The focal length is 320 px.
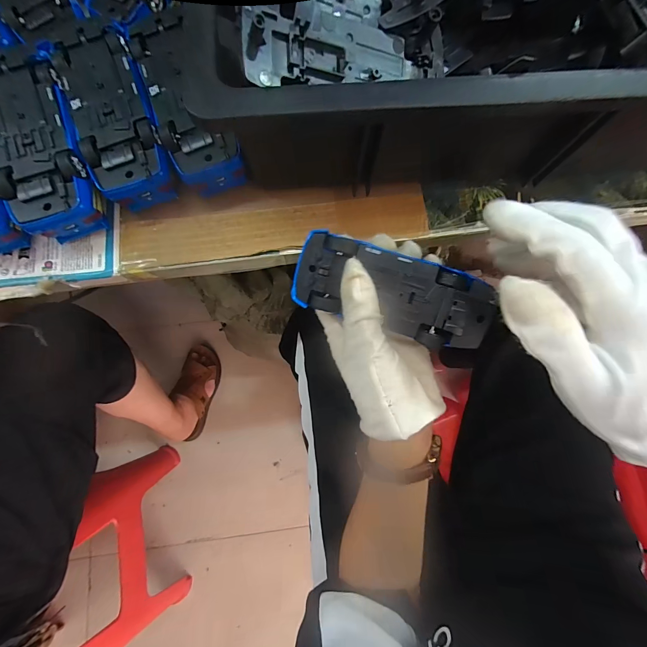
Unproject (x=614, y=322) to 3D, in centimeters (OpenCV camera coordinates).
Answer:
(13.9, -0.1, 15.1)

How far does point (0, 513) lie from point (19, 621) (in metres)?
0.129

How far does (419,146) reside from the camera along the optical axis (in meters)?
0.241

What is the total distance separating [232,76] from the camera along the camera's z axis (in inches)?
6.32

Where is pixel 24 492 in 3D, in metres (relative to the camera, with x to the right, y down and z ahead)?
(-0.392, 0.222, 0.417)

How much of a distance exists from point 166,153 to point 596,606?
55.1cm

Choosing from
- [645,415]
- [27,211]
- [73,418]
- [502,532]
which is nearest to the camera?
[645,415]

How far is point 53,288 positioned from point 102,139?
11.3cm

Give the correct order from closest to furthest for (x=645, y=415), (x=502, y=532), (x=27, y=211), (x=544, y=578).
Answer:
1. (x=645, y=415)
2. (x=27, y=211)
3. (x=544, y=578)
4. (x=502, y=532)

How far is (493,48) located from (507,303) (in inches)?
7.48

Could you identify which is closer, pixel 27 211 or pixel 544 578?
pixel 27 211

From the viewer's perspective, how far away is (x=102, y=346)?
1.729ft

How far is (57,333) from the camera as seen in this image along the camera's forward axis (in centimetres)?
44.5

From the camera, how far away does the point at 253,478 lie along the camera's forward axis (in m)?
0.893

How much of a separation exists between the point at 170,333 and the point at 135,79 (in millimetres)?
809

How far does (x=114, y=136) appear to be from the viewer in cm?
21.7

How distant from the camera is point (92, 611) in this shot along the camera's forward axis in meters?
0.802

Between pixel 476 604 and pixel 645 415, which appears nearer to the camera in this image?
pixel 645 415

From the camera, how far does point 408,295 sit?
208 mm

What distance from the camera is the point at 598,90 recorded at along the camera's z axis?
160 mm

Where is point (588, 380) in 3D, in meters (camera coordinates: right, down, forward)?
(0.131, 0.028, 0.157)

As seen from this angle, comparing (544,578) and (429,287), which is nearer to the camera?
(429,287)

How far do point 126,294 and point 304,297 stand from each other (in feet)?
2.571
